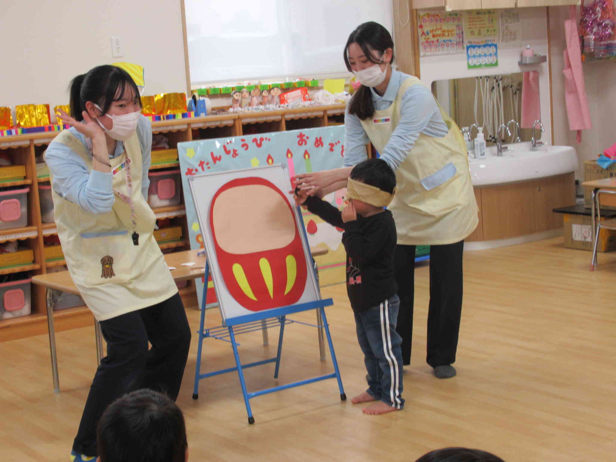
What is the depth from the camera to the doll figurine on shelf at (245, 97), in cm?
554.3
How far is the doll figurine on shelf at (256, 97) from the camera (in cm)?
557.0
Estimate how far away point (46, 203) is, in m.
4.75
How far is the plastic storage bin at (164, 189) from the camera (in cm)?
510.2
